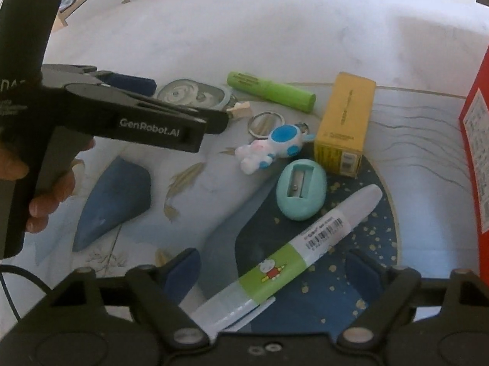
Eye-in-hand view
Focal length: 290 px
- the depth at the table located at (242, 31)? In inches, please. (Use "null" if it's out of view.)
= 12.1
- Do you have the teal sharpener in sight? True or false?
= true
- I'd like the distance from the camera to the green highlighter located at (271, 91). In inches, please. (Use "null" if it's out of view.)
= 9.0
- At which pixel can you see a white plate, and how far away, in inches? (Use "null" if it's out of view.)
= null
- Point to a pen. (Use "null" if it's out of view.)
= (294, 257)
